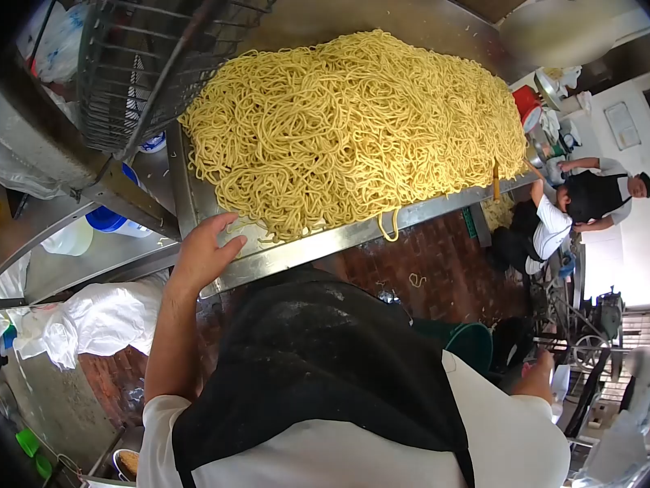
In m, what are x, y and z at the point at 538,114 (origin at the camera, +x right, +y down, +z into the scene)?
(1.192, -0.749, 0.879)

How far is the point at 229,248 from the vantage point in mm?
370

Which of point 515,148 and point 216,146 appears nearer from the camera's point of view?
point 216,146

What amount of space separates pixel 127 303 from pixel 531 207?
2.391m

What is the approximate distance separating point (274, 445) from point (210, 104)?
2.000 feet

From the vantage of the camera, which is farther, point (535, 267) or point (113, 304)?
point (535, 267)

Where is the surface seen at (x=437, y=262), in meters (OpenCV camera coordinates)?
(0.775, 0.124, 1.600)

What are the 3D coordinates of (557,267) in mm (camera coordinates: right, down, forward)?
(2291, 231, 1667)

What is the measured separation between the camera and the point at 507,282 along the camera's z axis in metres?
1.850

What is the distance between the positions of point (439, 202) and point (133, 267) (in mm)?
1343

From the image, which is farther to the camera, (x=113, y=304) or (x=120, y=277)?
(x=120, y=277)

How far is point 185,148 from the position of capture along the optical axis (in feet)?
1.615

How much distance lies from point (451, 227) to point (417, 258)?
391 mm

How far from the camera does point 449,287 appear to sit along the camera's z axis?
63.48 inches

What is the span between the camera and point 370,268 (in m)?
1.447

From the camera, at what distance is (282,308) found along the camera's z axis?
1.058 ft

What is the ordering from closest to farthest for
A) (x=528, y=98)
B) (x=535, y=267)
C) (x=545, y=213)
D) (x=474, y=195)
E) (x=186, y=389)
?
(x=186, y=389), (x=474, y=195), (x=528, y=98), (x=545, y=213), (x=535, y=267)

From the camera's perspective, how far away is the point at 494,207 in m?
1.659

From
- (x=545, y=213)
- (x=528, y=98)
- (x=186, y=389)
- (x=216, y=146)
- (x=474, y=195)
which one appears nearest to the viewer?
(x=186, y=389)

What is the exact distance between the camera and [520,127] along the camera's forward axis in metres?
0.862

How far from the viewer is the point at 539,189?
3.713ft

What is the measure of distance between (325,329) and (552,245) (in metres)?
1.829

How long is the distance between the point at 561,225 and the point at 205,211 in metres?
1.909
